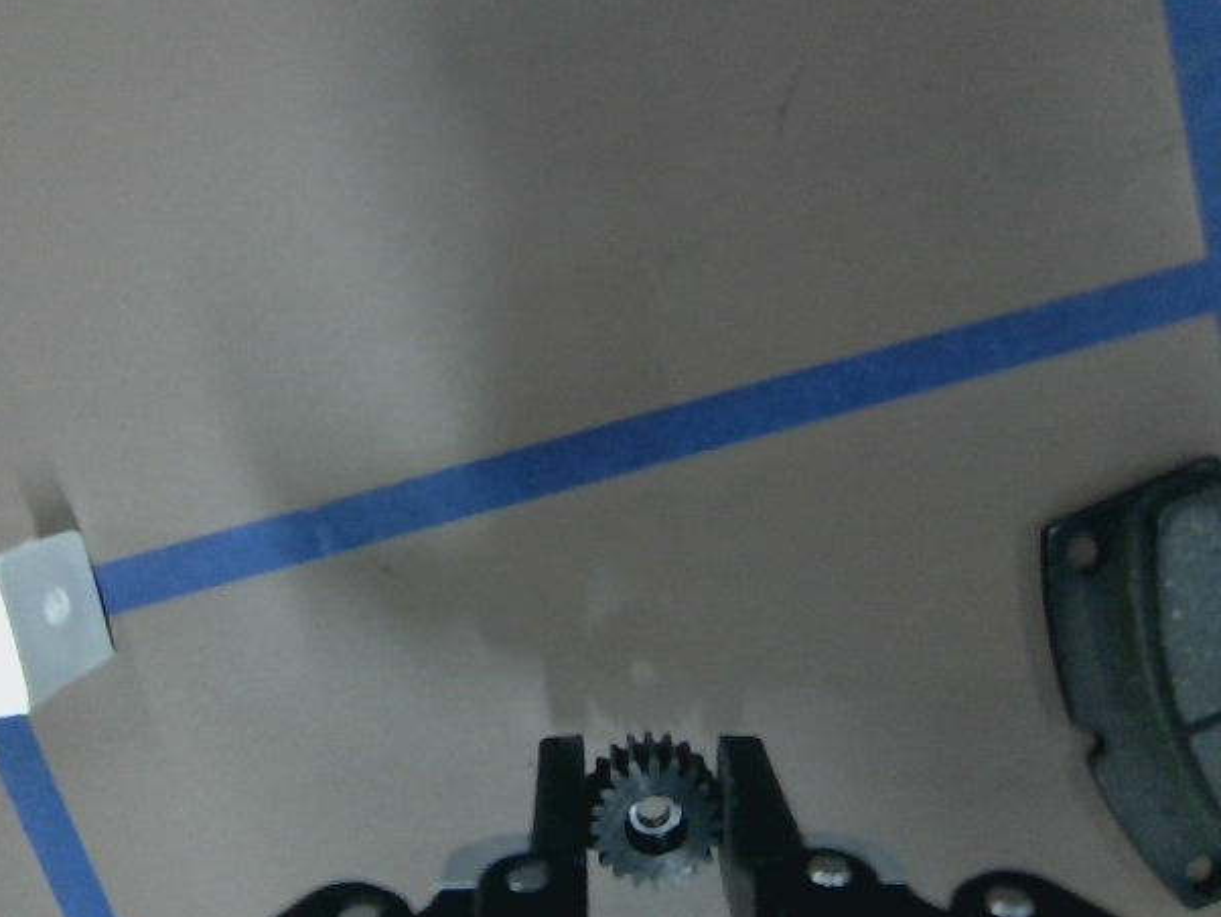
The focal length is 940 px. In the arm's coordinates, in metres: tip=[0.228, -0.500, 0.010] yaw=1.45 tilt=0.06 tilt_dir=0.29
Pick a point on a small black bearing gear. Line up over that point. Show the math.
Small black bearing gear: pixel (650, 824)
Going straight down, the gripper lands at: (650, 795)
Error right in the picture: about -0.001 m
Error up in the picture: about 0.002 m
Picture right, in the arm's axes = (cos(yaw), sin(yaw)) = (cos(1.45), sin(1.45)) = (0.121, 0.993)
Picture up, in the arm's axes = (-sin(yaw), cos(yaw)) = (-0.993, 0.121)
Move = error right * picture right + error up * picture up = -0.001 * (0.121, 0.993) + 0.002 * (-0.993, 0.121) = (-0.002, -0.001) m
Target = tip + move = (0.228, -0.500) + (-0.002, -0.001) = (0.226, -0.501) m
Length of the move = sqrt((-0.002)^2 + (-0.001)^2) = 0.002 m
Lined up before the move (within 0.02 m)? 0.002 < 0.02, so yes
